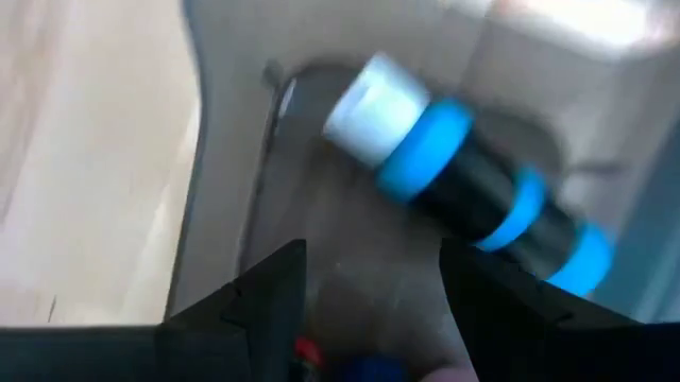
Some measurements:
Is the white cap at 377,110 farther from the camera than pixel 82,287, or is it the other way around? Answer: Pixel 82,287.
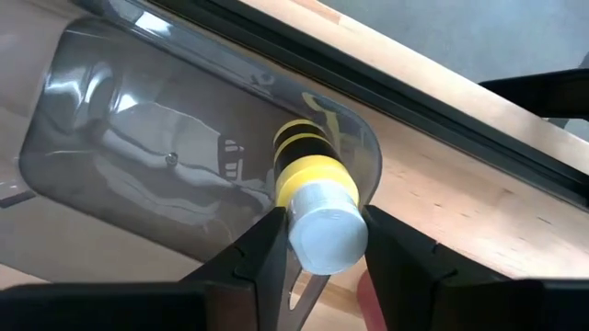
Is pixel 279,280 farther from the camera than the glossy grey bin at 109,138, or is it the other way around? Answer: The glossy grey bin at 109,138.
